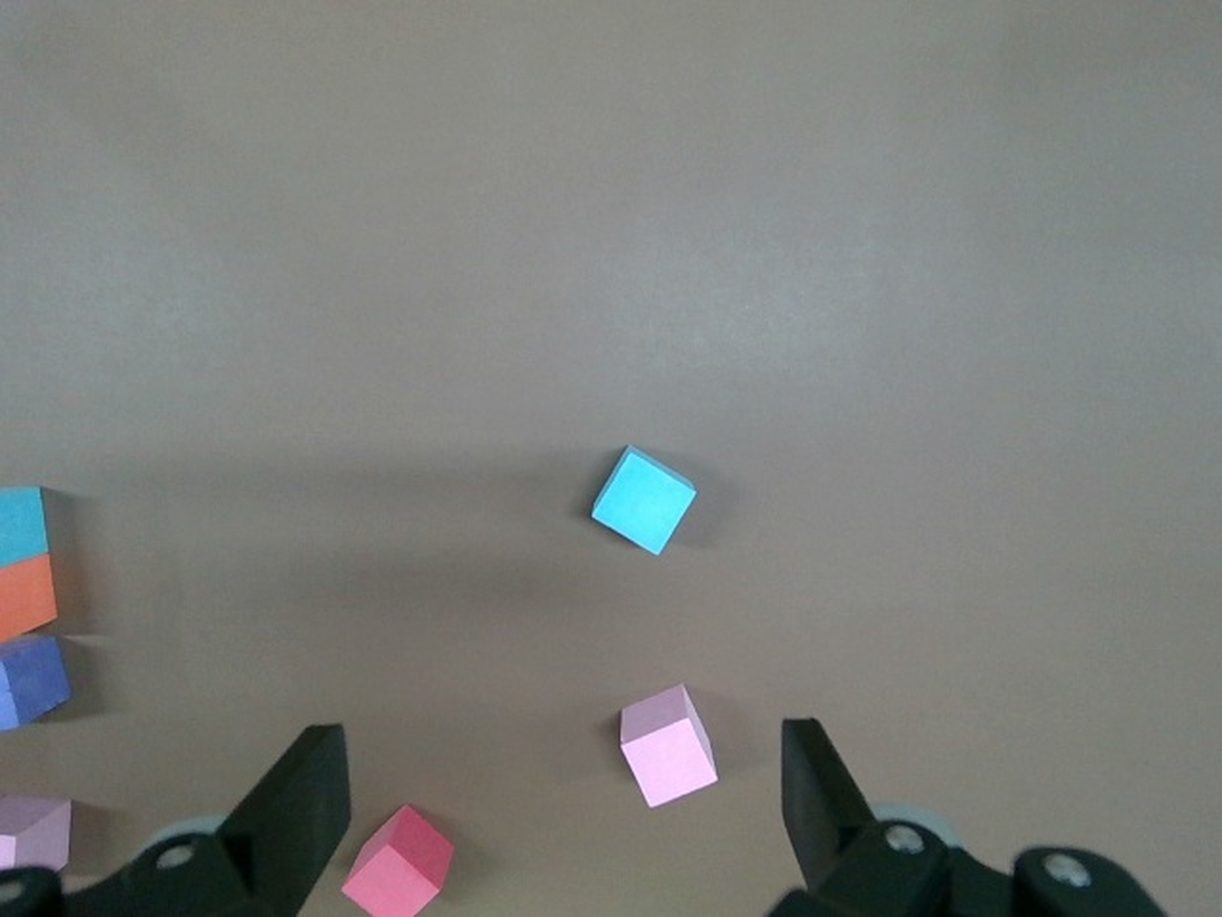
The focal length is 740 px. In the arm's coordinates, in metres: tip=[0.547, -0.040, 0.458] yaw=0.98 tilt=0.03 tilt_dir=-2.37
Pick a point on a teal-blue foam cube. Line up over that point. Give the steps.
Teal-blue foam cube: at (642, 501)
Spot straight below the gripper: (612, 481)
Offset right in the image ≈ 0.023 m
Offset up in the image ≈ -0.016 m
Image right, in the arm's axes = (cos(yaw), sin(yaw)) = (cos(0.98), sin(0.98)) = (0.557, 0.830)
Image up, in the arm's axes = (-sin(yaw), cos(yaw)) = (-0.830, 0.557)
Move = offset right × image right + offset up × image up = 0.023 × (0.557, 0.830) + (-0.016) × (-0.830, 0.557) = (0.026, 0.010) m
Target = tip + move = (0.547, -0.040) + (0.026, 0.010) = (0.573, -0.030) m
Length of the move = √(0.026² + 0.010²) = 0.028 m
Already lined up (within 0.02 m)? 0.028 ≥ 0.02, so no
